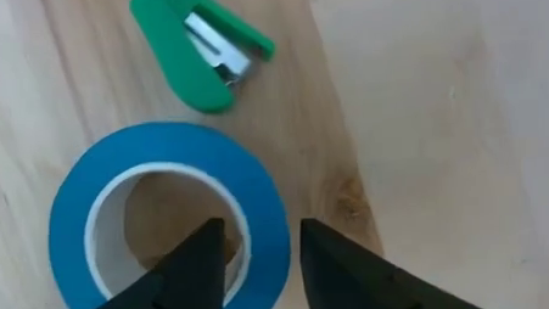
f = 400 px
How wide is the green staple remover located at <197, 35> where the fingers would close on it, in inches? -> roughly 0.9 in
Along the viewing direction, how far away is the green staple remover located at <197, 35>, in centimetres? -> roughly 10.3 cm
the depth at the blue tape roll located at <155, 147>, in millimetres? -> roughly 98 mm
